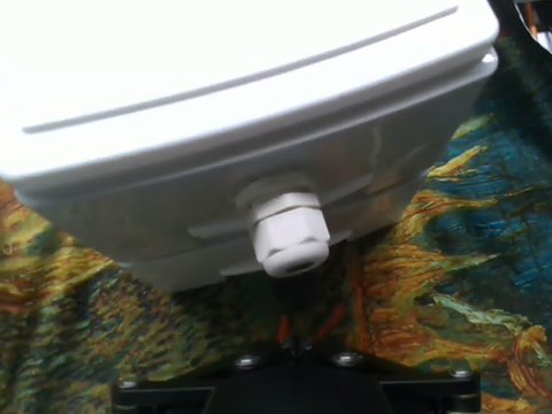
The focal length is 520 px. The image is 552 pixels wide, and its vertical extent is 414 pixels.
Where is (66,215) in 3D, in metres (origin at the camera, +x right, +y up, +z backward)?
(-0.071, -0.003, -0.182)

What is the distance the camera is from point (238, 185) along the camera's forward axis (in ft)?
0.619

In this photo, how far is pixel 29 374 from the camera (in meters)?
0.330

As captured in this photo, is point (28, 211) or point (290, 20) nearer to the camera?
point (290, 20)

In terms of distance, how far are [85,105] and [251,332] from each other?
0.687ft

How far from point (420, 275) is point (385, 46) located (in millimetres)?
209

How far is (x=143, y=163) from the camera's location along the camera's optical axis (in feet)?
0.542

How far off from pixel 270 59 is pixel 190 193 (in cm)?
5.5

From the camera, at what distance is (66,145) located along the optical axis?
0.532ft

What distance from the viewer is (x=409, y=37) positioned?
0.170 metres

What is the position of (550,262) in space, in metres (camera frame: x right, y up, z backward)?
(0.183, -0.037, -0.339)

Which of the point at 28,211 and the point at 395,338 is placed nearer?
the point at 395,338

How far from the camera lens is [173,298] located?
34.5 cm

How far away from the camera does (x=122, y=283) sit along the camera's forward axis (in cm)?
35.0

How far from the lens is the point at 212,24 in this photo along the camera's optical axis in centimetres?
17.2

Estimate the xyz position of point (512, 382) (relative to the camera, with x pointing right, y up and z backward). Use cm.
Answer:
(14.7, -10.9, -31.9)

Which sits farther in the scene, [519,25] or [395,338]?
[519,25]

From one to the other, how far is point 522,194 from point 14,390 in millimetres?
354

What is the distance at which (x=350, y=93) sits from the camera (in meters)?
0.167

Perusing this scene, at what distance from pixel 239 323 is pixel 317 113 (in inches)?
8.03

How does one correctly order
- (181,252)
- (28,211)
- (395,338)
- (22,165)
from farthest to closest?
(28,211) → (395,338) → (181,252) → (22,165)

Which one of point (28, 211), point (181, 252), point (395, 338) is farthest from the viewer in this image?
point (28, 211)

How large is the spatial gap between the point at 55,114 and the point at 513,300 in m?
0.290
